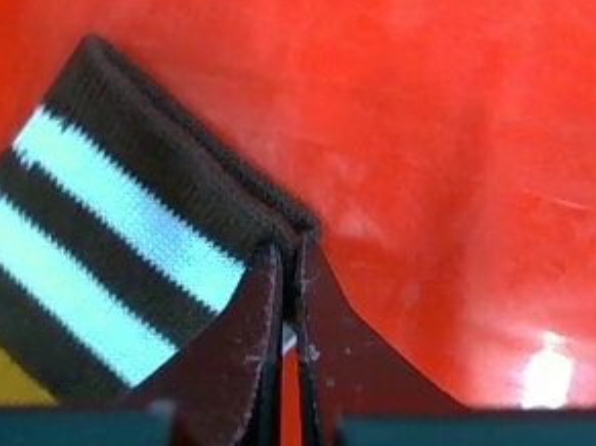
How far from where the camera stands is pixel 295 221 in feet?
0.499

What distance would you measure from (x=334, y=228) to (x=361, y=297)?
0.046 ft

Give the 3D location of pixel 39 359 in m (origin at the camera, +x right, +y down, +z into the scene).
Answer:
(-0.050, 0.026, 0.157)

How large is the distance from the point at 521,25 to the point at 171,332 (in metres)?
0.089

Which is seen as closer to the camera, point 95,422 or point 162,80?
point 95,422

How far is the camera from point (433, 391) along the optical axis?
83 mm

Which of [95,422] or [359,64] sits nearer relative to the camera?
[95,422]

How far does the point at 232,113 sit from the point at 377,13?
3.4 cm

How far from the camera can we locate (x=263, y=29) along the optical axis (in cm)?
15.5

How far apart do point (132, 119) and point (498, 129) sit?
0.070m

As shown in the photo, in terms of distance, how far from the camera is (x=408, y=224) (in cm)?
15.3

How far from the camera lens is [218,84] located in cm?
15.6

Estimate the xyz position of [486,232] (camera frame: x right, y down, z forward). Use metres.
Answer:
(0.035, 0.002, 0.151)

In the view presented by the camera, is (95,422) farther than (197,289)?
No

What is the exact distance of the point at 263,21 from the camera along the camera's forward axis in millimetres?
155

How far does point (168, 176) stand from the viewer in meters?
0.153

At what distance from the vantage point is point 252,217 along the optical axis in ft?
0.492

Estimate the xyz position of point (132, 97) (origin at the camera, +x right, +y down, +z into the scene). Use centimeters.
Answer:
(-3.2, -2.4, 15.2)

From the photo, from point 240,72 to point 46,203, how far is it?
0.046 metres

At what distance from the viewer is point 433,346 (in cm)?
15.2
